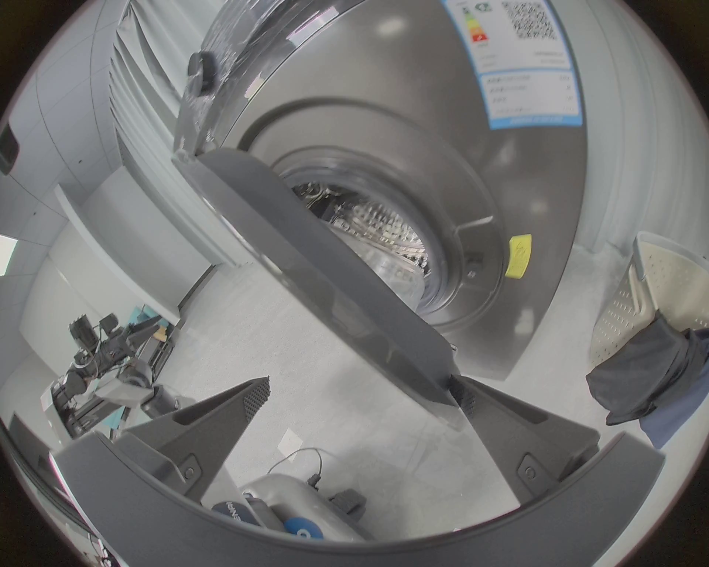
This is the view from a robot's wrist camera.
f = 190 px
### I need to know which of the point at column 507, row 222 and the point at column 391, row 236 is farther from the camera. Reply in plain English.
The point at column 391, row 236, it's more distant.

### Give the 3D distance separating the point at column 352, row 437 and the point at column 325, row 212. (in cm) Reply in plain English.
roughly 72.1 centimeters

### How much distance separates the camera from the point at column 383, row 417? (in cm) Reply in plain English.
Depth: 52.0 centimeters.

